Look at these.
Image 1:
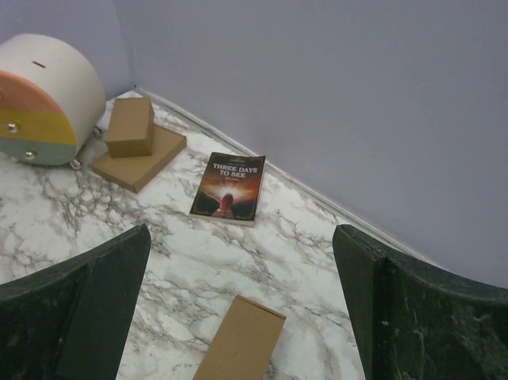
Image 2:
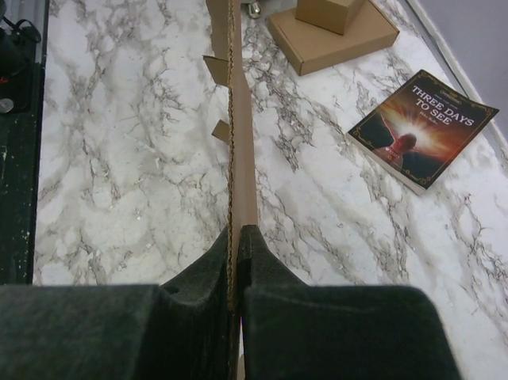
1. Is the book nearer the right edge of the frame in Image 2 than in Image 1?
yes
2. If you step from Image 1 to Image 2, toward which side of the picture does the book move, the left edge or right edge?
right edge
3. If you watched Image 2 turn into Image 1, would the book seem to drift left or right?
left
